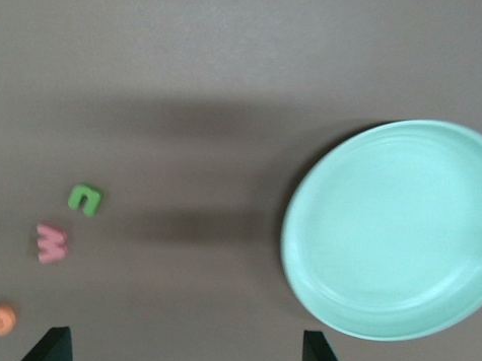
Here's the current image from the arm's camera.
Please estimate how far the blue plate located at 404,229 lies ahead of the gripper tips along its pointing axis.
7.0 in.

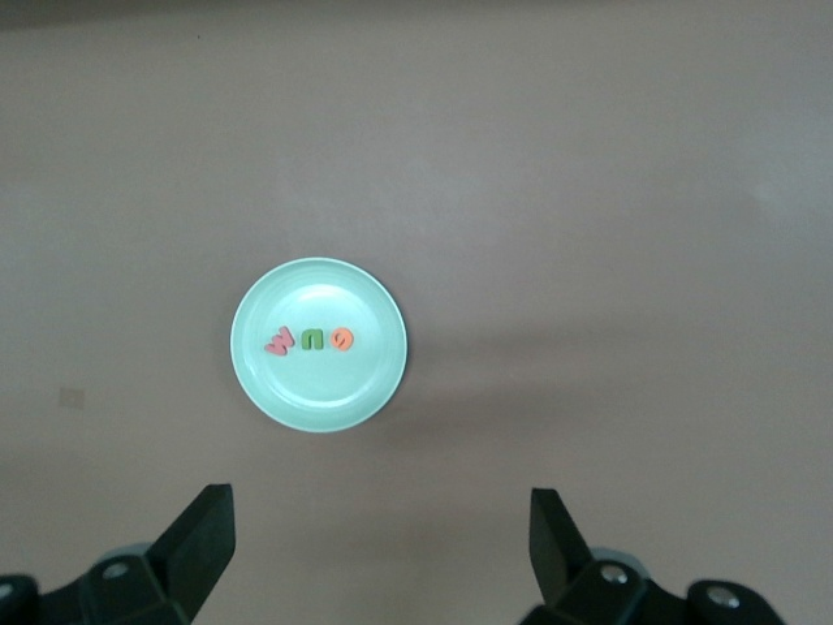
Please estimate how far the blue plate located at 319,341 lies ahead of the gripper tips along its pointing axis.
16.6 in.

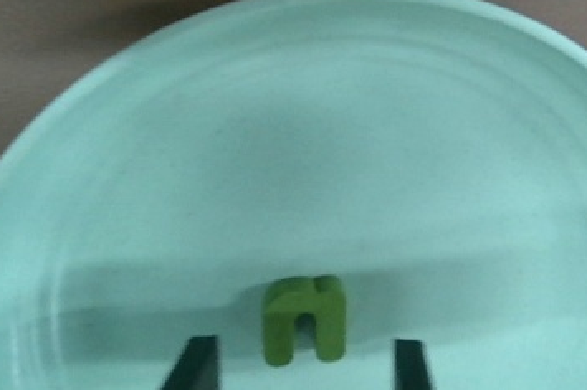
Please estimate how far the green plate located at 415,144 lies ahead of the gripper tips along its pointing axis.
0.4 in.

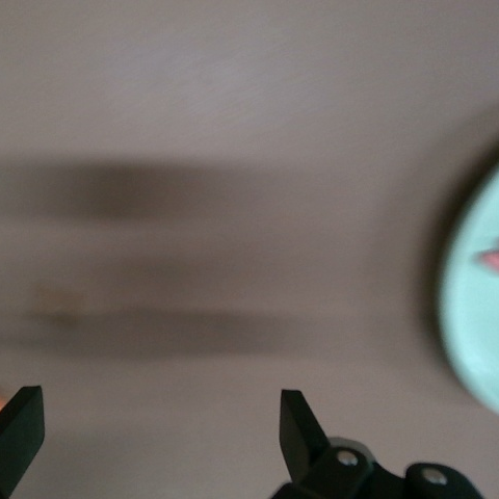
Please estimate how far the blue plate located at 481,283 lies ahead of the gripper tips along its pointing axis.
2.7 in.

